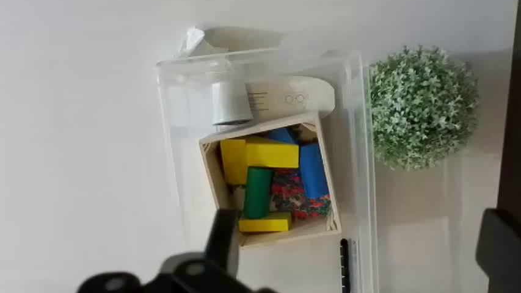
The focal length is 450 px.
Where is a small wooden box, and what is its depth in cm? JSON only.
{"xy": [308, 228], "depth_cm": 51.6}
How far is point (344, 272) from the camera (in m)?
0.565
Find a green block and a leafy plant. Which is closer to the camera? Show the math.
Green block: pixel (259, 174), depth: about 51.8 cm
Leafy plant: pixel (424, 85), depth: about 41.1 cm
Compare the depths: 41.1 < 51.8
Closer to the camera: leafy plant
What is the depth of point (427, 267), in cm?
56.6
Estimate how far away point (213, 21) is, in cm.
52.0
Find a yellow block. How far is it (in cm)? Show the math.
Pixel: (272, 153)
Edges: (246, 151), (298, 153)
Size in the image = sqrt((298 - 246)^2 + (153 - 151)^2) = 52 px
Physical size: about 5.9 cm
Depth = focal length * physical size / size in the image = 450 * 5.9 / 52 = 51.1 cm
